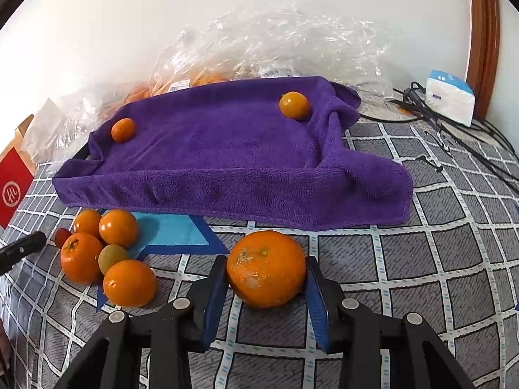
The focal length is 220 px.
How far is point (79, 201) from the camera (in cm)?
18.4
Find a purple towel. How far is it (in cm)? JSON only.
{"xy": [218, 150], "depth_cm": 21.4}
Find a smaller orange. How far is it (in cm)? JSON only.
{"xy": [131, 284], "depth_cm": 10.6}
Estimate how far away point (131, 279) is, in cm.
10.7
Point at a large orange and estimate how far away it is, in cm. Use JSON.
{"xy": [266, 263], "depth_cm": 9.9}
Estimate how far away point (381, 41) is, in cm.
25.0
